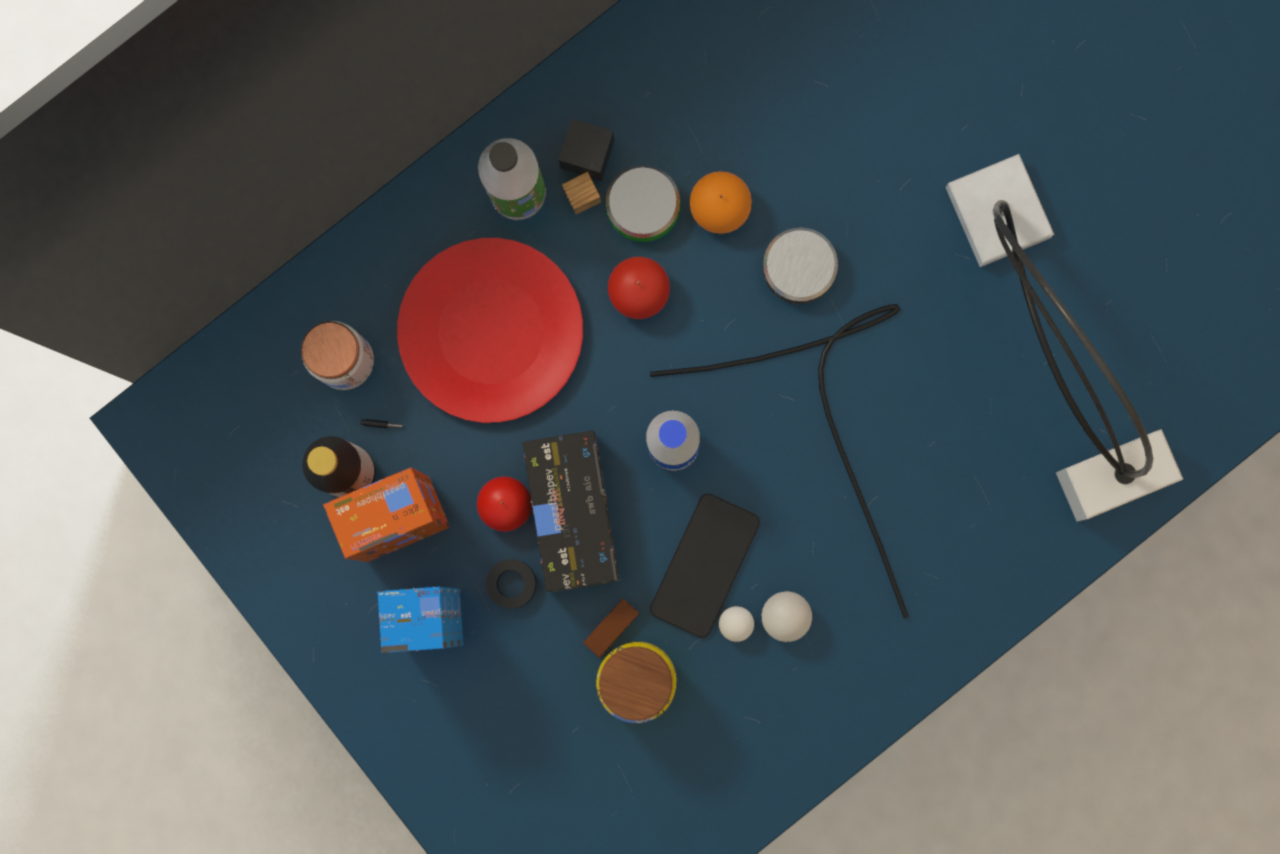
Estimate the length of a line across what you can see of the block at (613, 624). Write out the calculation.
Real size: about 6.7 cm
Edges: (591, 650), (630, 606)
Size in pixels = sqrt((630 - 591)^2 + (650 - 606)^2) = 59 px
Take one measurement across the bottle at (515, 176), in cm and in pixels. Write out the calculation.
Real size: about 6.3 cm
Edges: (485, 187), (539, 169)
Size in pixels = sqrt((539 - 485)^2 + (187 - 169)^2) = 57 px
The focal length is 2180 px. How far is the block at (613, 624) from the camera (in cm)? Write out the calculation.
Depth = focal length * real size / size in pixels = 2180 * 6.7 / 59 = 247.6 cm
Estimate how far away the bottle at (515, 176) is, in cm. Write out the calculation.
Depth = focal length * real size / size in pixels = 2180 * 6.3 / 57 = 240.9 cm
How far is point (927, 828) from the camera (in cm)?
316.4
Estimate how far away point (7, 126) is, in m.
2.032
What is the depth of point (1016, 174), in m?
2.499
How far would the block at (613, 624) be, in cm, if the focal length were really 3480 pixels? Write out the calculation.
Depth = focal length * real size / size in pixels = 3480 * 6.7 / 59 = 395.2 cm
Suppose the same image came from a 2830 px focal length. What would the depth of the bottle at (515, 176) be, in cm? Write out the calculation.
Depth = focal length * real size / size in pixels = 2830 * 6.3 / 57 = 312.8 cm
